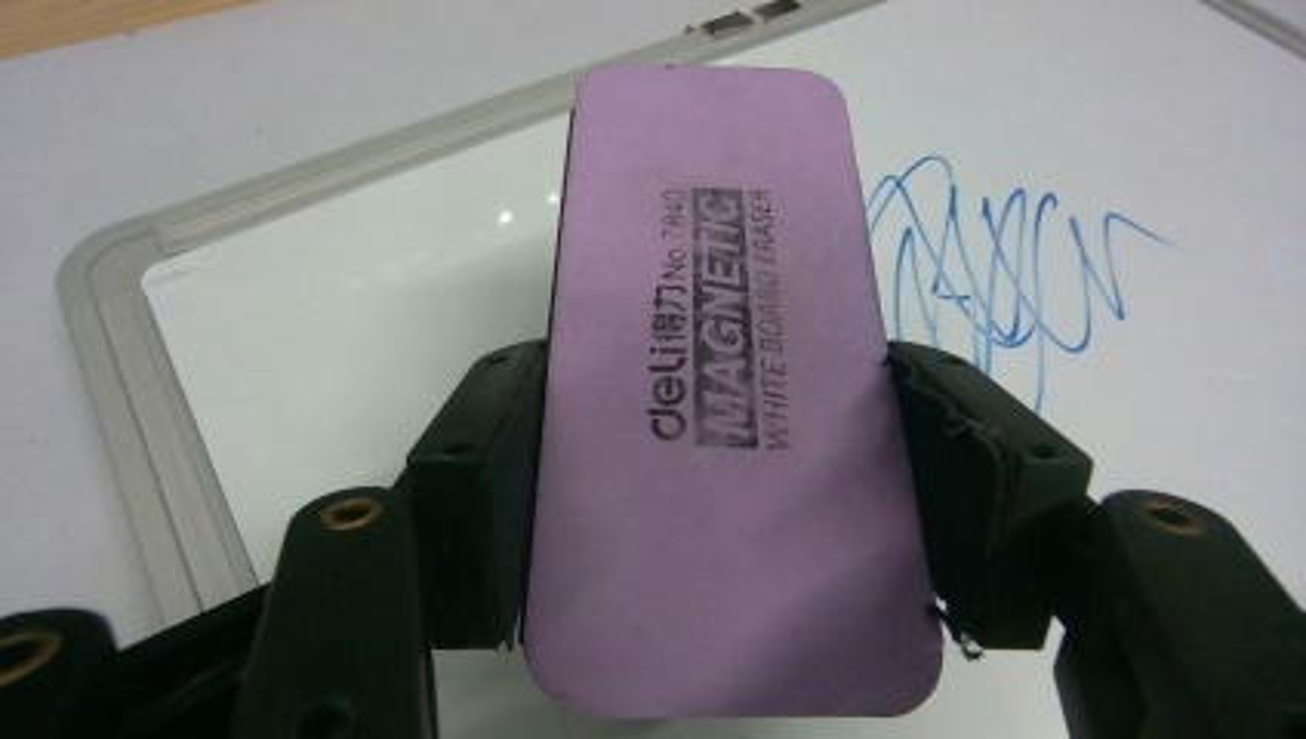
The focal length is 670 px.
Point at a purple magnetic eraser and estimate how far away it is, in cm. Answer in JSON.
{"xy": [731, 592], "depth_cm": 7.7}
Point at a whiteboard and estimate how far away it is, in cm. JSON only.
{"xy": [1082, 130], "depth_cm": 24.3}
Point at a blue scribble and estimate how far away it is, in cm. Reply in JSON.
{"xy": [1008, 275], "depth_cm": 20.1}
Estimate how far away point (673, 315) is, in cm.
9.1
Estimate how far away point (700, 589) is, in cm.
7.7
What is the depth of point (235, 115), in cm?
22.2
